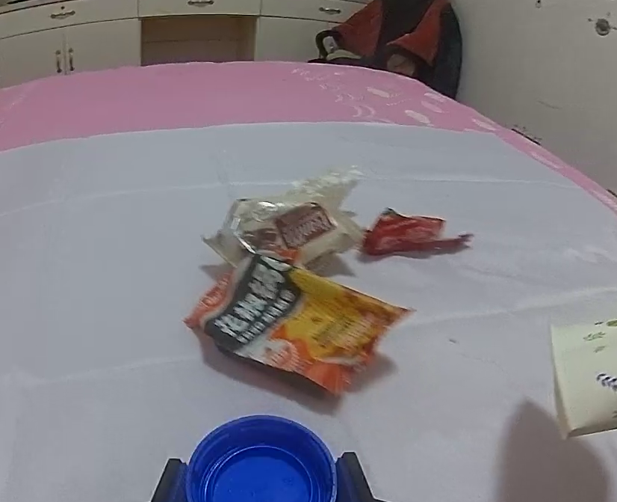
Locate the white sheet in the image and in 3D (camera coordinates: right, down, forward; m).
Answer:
[2, 304], at (-0.251, 0.032, 0.318)

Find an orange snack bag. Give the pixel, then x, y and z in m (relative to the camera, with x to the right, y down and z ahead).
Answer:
(301, 326), at (-0.004, 0.048, 0.288)

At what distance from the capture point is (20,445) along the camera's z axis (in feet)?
0.70

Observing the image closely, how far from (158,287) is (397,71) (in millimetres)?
1959

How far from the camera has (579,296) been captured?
0.42 metres

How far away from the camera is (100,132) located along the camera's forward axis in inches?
27.50

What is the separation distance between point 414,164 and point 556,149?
127.6 centimetres

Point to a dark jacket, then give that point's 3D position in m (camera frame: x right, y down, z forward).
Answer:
[405, 34], at (0.467, -1.033, 1.972)

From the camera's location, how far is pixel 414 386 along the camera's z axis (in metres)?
0.29

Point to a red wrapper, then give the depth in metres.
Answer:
(405, 233), 0.429 metres

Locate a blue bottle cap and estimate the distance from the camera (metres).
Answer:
(261, 487), 0.111 metres

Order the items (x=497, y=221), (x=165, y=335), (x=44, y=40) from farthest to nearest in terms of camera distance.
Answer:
(x=44, y=40) > (x=497, y=221) > (x=165, y=335)

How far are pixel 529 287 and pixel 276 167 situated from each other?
0.34 meters

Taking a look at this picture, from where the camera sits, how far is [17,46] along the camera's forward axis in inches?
75.85

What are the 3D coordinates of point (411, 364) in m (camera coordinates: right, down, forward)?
(0.073, 0.077, 0.310)

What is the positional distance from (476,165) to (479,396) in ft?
1.71

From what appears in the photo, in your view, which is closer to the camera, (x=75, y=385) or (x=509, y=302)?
(x=75, y=385)

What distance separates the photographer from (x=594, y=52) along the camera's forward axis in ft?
4.48

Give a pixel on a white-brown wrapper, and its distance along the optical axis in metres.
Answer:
(286, 225), 0.384 metres

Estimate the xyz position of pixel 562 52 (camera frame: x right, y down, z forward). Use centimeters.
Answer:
(99.7, -83.6, 150.7)

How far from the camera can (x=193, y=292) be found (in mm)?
355

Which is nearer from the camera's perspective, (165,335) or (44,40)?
(165,335)

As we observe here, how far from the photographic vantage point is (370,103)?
994 mm
